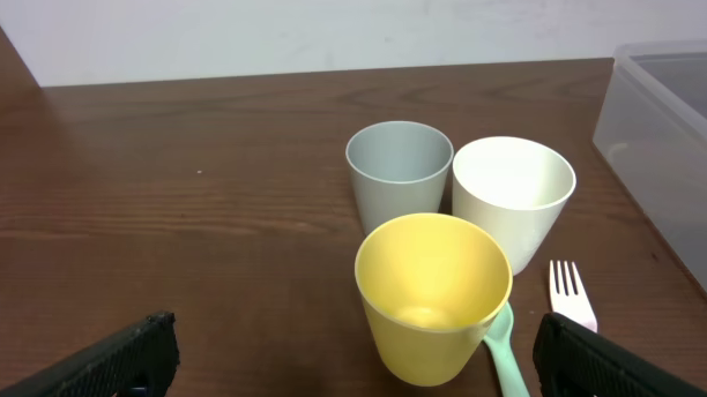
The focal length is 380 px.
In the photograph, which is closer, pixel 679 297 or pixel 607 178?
pixel 679 297

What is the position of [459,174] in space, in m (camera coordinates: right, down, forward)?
(0.075, -0.017, 0.268)

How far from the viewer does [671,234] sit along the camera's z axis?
0.29m

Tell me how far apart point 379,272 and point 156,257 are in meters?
0.20

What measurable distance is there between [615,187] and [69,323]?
0.47 m

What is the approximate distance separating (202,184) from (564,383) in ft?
1.22

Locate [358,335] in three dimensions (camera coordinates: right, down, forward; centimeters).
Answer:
(0.3, 9.2, 25.2)

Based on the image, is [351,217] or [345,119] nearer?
[351,217]

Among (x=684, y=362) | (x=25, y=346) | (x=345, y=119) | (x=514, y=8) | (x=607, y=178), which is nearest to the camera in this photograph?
(x=684, y=362)

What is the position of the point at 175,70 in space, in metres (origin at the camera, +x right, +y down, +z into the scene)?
(-0.283, -0.202, 0.589)

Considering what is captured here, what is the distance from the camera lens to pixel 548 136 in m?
0.42

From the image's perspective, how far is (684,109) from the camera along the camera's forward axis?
10.51 inches

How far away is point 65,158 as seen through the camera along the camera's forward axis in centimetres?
43.9

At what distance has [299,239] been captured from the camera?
32.0 cm

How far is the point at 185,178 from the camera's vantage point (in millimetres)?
396

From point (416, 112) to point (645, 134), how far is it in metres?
0.24

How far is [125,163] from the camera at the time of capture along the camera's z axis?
0.42 m

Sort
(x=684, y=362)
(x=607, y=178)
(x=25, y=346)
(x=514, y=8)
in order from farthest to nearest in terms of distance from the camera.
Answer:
(x=514, y=8) > (x=607, y=178) > (x=25, y=346) > (x=684, y=362)

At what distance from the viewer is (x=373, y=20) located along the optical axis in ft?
1.76

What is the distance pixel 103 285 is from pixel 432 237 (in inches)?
10.22

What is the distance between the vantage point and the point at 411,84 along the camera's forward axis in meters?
0.53

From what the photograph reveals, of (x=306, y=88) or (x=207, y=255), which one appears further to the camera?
(x=306, y=88)

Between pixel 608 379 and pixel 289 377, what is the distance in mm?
203
